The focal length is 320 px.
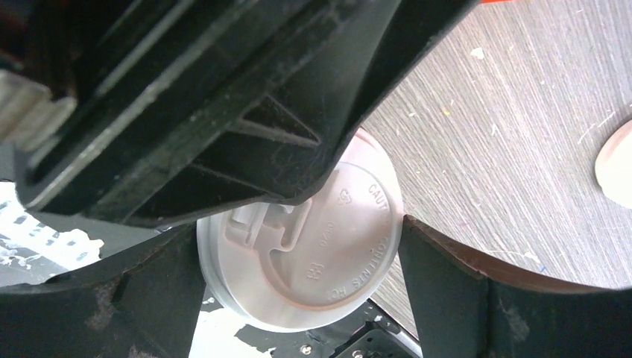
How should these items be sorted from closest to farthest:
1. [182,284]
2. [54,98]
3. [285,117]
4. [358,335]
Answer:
1. [54,98]
2. [285,117]
3. [182,284]
4. [358,335]

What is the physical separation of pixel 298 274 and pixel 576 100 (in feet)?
0.949

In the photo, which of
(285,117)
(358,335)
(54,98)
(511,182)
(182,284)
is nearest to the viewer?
(54,98)

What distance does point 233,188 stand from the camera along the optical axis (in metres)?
0.076

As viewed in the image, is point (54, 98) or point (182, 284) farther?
point (182, 284)

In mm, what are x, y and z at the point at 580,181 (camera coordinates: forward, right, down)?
(308, 260, -1)

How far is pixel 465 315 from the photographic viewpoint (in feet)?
0.277

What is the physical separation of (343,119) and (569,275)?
0.426m

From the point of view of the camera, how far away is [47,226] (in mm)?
214

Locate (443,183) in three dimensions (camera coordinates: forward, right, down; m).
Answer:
(0.273, 0.111, 0.000)

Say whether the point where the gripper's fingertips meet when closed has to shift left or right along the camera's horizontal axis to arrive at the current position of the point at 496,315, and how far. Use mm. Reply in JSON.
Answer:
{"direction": "right", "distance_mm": 44}

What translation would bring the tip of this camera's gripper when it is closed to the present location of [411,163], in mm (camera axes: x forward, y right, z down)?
(109, 83, -34)

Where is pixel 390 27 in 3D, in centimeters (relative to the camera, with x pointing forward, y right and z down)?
(6.0, 1.5, -2.9)

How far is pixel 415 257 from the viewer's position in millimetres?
124

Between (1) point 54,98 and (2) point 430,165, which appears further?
(2) point 430,165

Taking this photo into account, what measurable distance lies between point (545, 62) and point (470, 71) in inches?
2.54

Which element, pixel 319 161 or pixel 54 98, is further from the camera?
pixel 319 161

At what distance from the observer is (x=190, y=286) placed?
11.9cm

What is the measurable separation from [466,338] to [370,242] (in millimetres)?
52

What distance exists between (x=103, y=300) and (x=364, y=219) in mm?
91

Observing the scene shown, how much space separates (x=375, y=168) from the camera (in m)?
0.133

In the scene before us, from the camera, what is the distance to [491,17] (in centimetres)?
22.2

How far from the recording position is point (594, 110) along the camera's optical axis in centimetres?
27.5

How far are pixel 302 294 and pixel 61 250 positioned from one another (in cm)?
20.1

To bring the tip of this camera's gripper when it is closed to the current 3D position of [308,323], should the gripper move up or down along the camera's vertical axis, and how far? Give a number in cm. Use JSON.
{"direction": "down", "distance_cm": 3.5}

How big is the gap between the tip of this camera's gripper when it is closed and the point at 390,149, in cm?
12.6

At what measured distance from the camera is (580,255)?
1.166 ft
